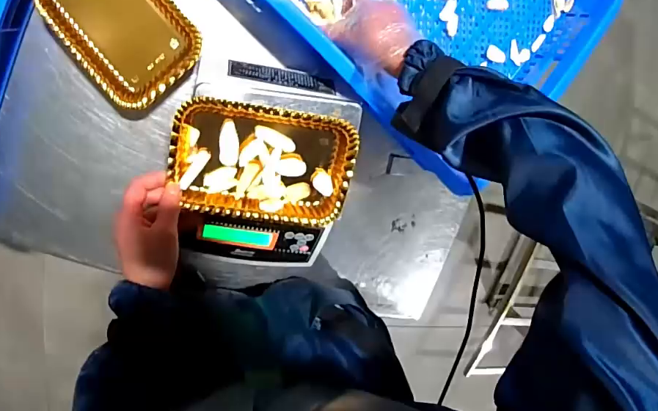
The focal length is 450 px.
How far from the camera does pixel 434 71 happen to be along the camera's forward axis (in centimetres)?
37.9

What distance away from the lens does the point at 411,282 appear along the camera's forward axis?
72.4 cm

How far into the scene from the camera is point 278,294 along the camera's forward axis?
553 mm

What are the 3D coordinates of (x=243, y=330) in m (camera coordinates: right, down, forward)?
(-0.088, 0.137, 0.470)

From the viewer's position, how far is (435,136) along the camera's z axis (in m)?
0.378

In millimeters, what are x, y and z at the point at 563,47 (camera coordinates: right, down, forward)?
(351, -210, 567)

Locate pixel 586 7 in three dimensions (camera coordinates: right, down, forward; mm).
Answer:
(416, -281, 573)

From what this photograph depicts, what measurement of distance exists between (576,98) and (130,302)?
67.22 inches

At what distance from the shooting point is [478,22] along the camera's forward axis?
56.8 cm

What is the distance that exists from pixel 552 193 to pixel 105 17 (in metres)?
0.466

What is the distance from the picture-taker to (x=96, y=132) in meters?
0.502

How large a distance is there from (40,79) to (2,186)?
16.4 cm

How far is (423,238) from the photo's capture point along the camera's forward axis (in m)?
0.691

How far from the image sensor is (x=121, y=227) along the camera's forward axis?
0.394 metres

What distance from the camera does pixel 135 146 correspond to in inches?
20.57
